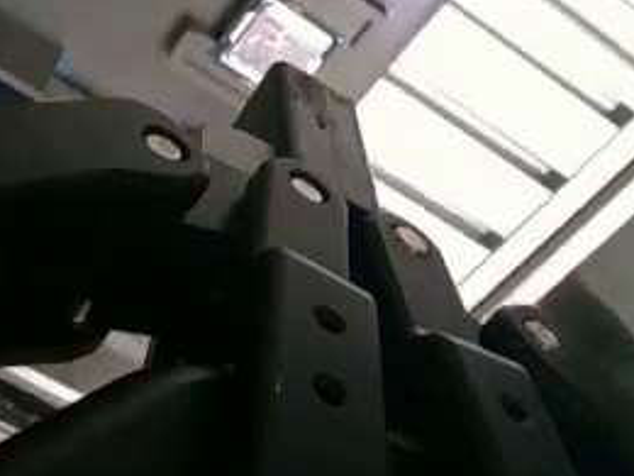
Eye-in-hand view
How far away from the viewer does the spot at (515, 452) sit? Approx. 87 millimeters.
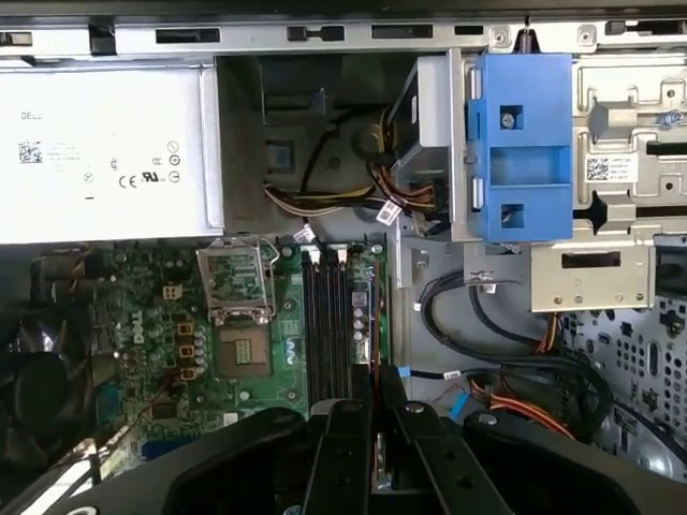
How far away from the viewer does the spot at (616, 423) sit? Approx. 295 millimeters.
